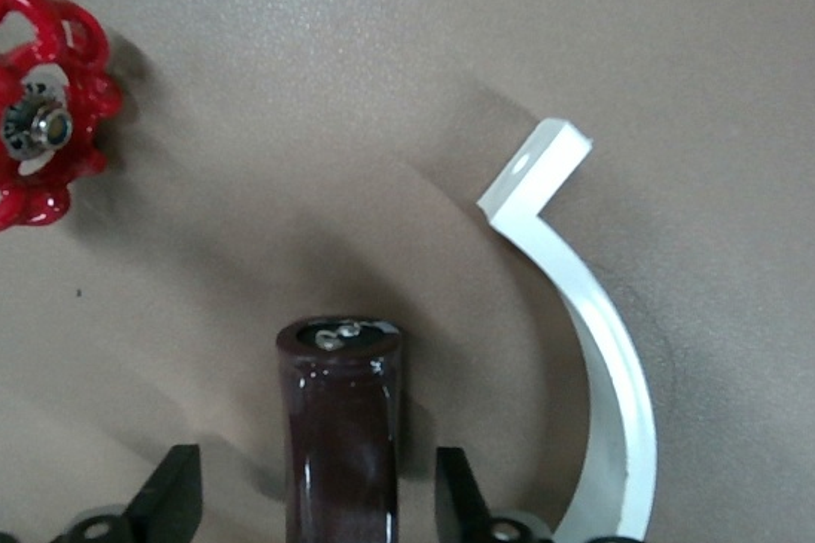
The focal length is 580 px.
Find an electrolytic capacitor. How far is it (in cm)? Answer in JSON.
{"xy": [339, 454], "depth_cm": 12.8}
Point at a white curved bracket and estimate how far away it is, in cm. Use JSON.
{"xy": [594, 357], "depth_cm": 13.6}
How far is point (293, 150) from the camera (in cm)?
14.2
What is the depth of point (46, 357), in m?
0.158
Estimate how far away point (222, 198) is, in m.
0.146
